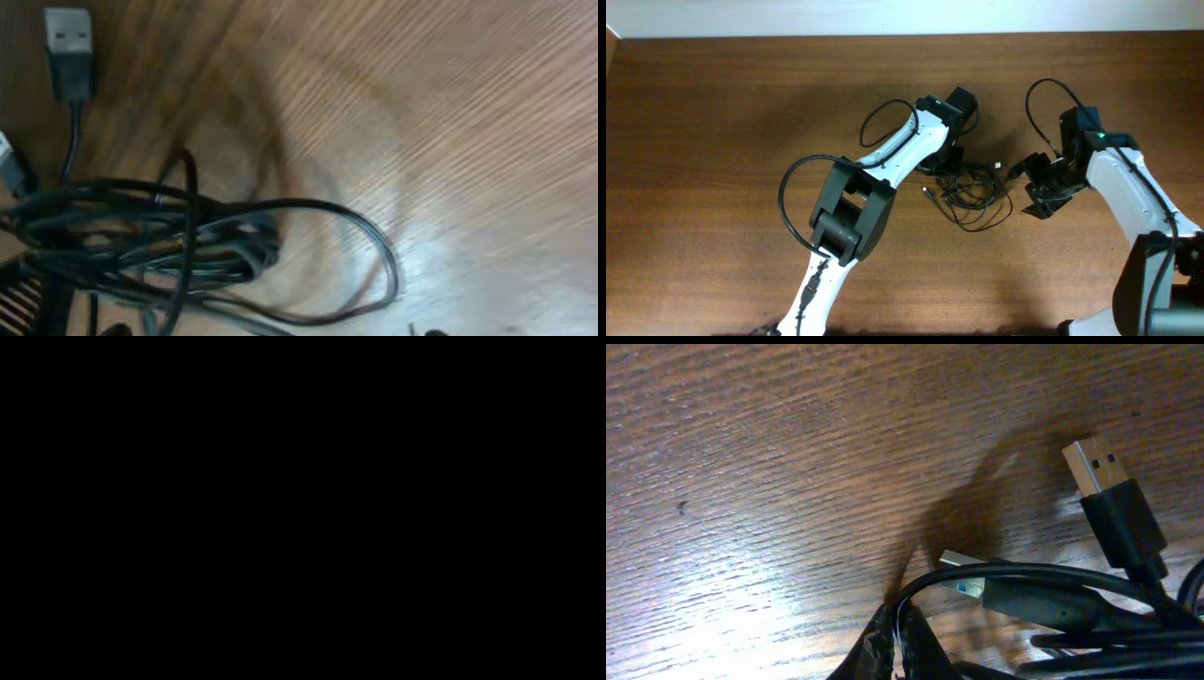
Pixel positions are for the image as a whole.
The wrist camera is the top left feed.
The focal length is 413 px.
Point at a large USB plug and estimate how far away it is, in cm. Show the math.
Pixel: (69, 32)
Opposite edges: (67, 7), (74, 102)
Size in the image = sqrt((74 - 67)**2 + (102 - 7)**2) = 95 px
True size ~ 3.3 cm
Depth = focal length * true size / size in the image = 413 * 3.3 / 95 = 14.3 cm
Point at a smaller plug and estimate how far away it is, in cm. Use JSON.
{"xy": [3, 147], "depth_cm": 18.9}
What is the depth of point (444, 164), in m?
0.13
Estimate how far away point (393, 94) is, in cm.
12.1
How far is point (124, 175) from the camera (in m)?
0.18
